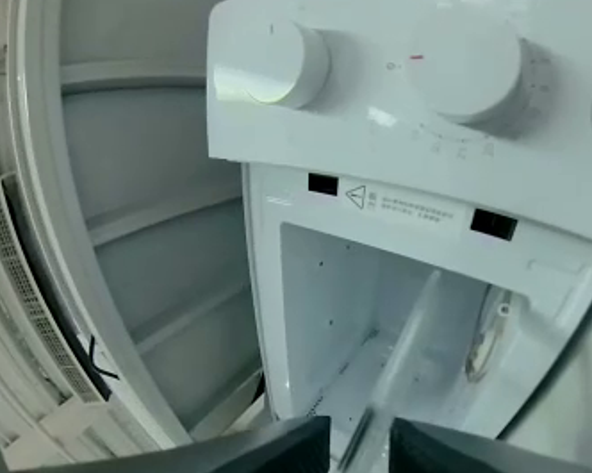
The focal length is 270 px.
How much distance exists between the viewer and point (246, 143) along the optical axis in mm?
160

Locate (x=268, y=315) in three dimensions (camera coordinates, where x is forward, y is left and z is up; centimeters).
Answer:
(25.1, 2.8, -7.3)

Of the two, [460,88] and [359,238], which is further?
[359,238]

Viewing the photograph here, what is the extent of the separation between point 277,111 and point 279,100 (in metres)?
0.02

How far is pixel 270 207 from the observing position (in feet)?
0.69

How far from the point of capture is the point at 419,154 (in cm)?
10.2

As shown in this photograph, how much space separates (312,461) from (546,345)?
5.81 inches

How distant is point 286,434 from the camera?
8.0cm

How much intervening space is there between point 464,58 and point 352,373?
42.8 cm

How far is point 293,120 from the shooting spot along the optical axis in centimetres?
13.5

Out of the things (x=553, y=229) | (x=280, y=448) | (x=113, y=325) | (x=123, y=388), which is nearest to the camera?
(x=280, y=448)

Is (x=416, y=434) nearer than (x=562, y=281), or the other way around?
(x=416, y=434)

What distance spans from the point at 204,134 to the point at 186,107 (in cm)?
3.9

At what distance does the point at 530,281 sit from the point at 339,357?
32.5cm

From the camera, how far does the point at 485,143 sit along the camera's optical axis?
84 mm

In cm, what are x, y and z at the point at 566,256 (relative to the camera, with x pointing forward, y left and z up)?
(9.2, -13.1, -0.4)

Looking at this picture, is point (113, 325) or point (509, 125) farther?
point (113, 325)

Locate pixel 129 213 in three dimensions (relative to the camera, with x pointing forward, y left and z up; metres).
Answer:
(0.282, 0.179, 0.029)

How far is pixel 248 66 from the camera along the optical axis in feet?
0.41

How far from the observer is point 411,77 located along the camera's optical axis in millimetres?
84

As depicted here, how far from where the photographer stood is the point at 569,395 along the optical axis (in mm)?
97

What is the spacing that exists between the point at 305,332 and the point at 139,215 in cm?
22.1

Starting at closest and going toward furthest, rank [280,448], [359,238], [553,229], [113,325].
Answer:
[280,448], [553,229], [359,238], [113,325]
